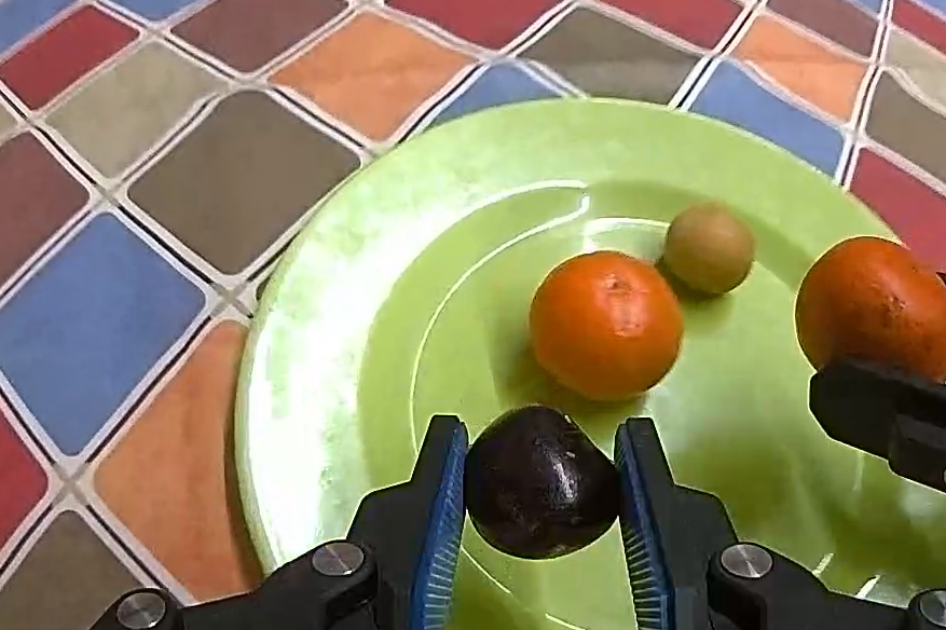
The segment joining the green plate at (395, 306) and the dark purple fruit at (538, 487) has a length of 3.5 in.
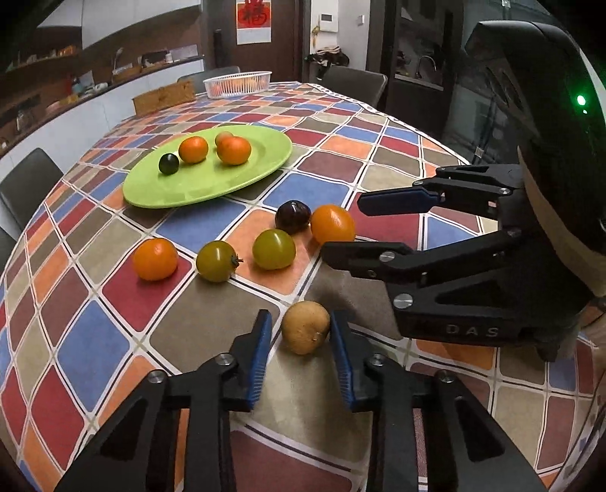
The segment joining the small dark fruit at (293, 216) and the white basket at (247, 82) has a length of 27.9 in.
